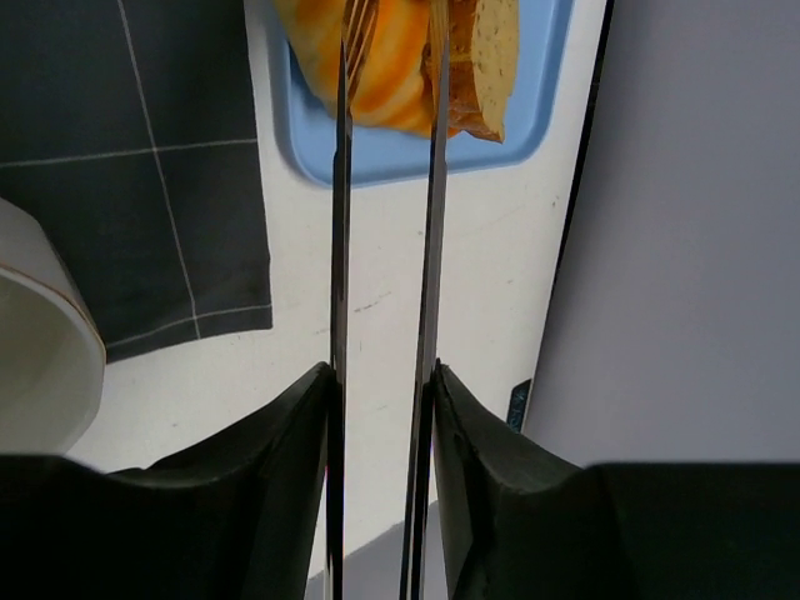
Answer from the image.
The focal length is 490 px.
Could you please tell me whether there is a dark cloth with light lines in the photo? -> Yes, there is.
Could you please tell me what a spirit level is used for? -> Checking whether a surface is level.
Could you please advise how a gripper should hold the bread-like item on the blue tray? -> Gently, to avoid crushing it.
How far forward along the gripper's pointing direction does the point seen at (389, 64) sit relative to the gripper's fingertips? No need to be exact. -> 0.16 m
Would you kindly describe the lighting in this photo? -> Fairly dim and soft.
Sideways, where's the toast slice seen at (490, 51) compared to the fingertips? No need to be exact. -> right: 0.05 m
